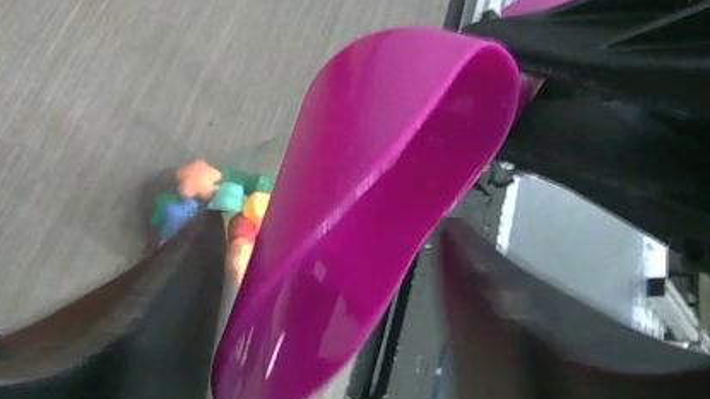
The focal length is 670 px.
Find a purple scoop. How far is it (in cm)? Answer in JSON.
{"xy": [406, 113], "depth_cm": 13.1}
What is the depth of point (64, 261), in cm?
32.7
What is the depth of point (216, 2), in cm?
43.1
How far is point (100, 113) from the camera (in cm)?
35.6
